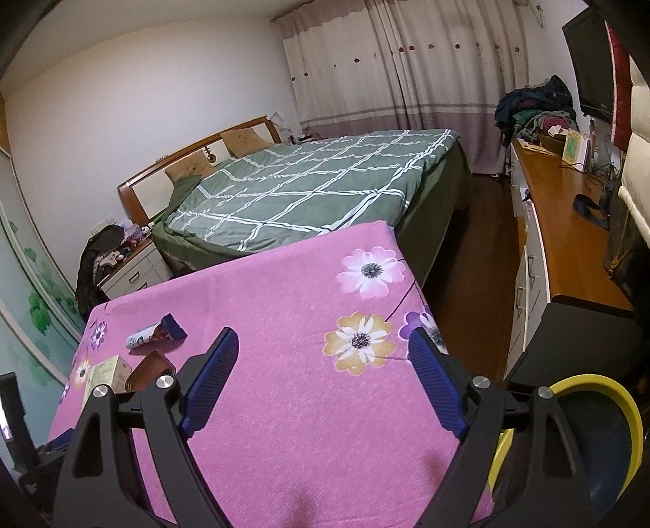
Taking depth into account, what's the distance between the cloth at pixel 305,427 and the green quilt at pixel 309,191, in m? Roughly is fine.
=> 1.07 m
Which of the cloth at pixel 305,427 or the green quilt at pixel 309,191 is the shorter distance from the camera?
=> the cloth
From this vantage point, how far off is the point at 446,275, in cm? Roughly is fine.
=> 132 cm
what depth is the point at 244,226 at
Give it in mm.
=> 977 mm
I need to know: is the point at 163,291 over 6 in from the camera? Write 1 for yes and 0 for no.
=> 1
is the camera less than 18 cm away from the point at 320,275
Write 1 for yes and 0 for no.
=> 0
